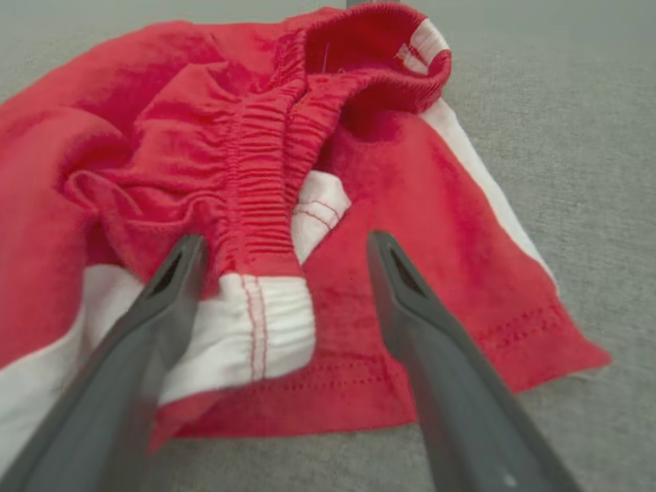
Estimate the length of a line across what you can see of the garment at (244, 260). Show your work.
Physical size: about 15.0 cm
Opposite edges: (201, 25), (277, 435)
Apparent size = sqrt((277 - 201)^2 + (435 - 25)^2) = 417 px
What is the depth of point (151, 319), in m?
0.08
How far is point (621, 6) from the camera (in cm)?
45.7
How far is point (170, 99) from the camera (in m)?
0.14
